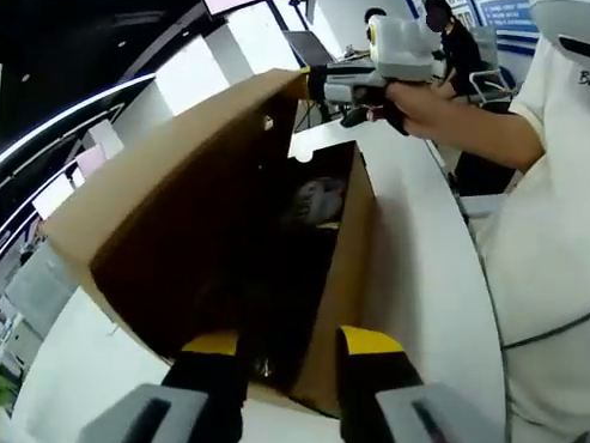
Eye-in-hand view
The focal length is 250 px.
[request] Kindly provide the distance between the box at (345, 254) and the tabletop at (412, 241). I need it in metres. Digits only.
[reply] 0.121
[request] Estimate the distance from the camera to the box at (345, 254). I need it in metres. Digits only.
[reply] 0.184
[request] If you measured straight from pixel (322, 73) to pixel (381, 85) with a ruler, what would you get (metres)? Digits only.
[reply] 0.077
[request] How far is pixel (472, 362) located from pixel (146, 88) (metres)? Digits only.
[reply] 6.435
[request] distance from camera to pixel (146, 88) (metres)? Digits only.
[reply] 4.469
[request] How far from pixel (128, 358) is pixel (393, 225) (metres)? Digits only.
[reply] 0.437
[request] What's the distance to pixel (381, 85) from the camera position (metres)? Digits only.
[reply] 0.232
[request] Along the viewing direction, how far away is the tabletop at (412, 241) (metres)? Digits only.
[reply] 0.260
